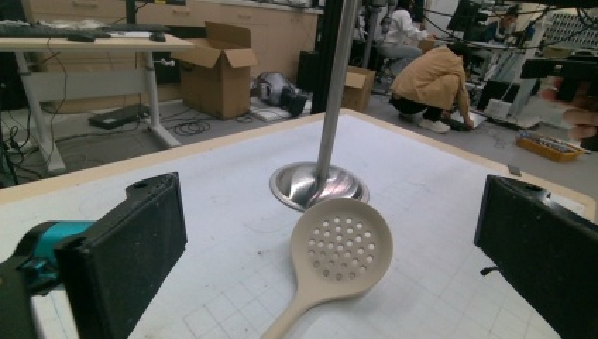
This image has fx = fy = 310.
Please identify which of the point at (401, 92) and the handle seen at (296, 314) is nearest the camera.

handle seen at (296, 314)

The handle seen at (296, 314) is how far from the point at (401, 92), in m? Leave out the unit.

2.407

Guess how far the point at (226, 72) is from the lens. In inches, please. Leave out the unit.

89.4

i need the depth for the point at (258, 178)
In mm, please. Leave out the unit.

467

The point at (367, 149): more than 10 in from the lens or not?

Yep

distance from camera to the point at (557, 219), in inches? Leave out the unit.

2.5

